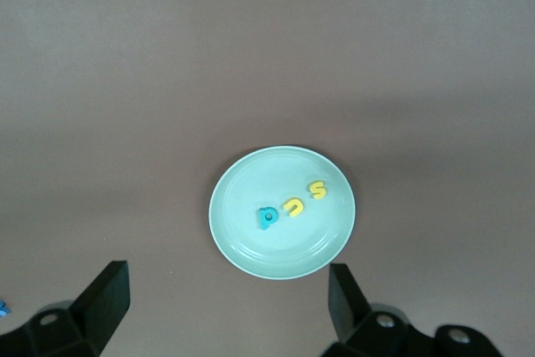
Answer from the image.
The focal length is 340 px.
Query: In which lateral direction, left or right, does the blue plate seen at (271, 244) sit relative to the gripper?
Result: right
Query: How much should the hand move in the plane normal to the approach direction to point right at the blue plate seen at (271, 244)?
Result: 3.8cm right / 12.0cm down
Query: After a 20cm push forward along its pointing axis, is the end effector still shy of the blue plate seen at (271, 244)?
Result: yep
